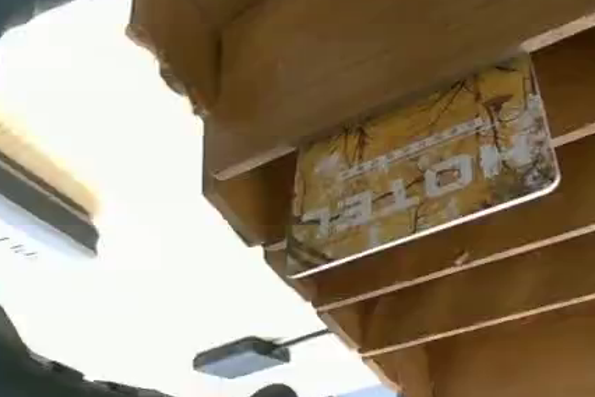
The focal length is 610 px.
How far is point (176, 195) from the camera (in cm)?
30.0
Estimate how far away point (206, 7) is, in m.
0.166
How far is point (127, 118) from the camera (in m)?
0.247
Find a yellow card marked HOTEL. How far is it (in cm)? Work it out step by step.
Location: (425, 165)
Opposite edges: (291, 206), (545, 118)
Apparent size = sqrt((545 - 291)^2 + (206 - 118)^2) = 269 px
Physical size ≈ 5.4 cm
Distance from the camera = focal length * physical size / apparent size = 610 * 5.4 / 269 = 12.2 cm
